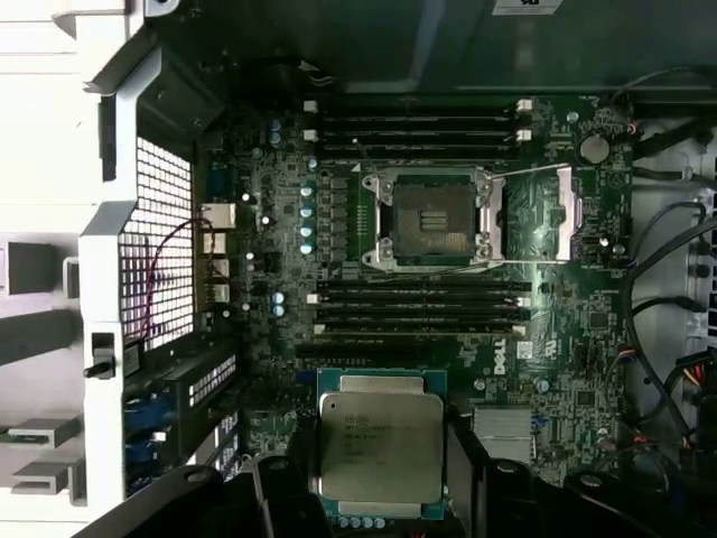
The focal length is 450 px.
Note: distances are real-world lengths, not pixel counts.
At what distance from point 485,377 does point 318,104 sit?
23.1 centimetres

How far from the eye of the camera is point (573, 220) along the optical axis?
0.866 ft

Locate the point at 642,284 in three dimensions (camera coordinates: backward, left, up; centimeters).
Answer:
(-33.0, -21.5, -0.5)

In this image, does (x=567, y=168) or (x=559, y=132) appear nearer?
(x=567, y=168)

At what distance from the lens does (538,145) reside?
31.9 cm

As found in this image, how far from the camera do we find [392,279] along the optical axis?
32.5 centimetres

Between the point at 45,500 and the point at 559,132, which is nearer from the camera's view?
the point at 559,132

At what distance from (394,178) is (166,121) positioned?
0.515ft

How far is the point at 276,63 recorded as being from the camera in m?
0.27

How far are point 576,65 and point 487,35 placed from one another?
7.5 centimetres

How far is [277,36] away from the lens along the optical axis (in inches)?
9.39

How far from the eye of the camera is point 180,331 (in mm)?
274

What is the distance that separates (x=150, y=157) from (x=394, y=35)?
14.4cm

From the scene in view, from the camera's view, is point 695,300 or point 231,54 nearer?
point 231,54

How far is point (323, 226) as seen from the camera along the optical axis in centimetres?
32.5

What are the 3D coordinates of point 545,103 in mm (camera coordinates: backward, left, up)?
(-317, -136, 125)

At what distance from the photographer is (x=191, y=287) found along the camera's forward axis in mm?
291

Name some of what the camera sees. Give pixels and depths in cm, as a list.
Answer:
- cpu (381, 447): 15.3 cm
- green motherboard (281, 258): 32.8 cm
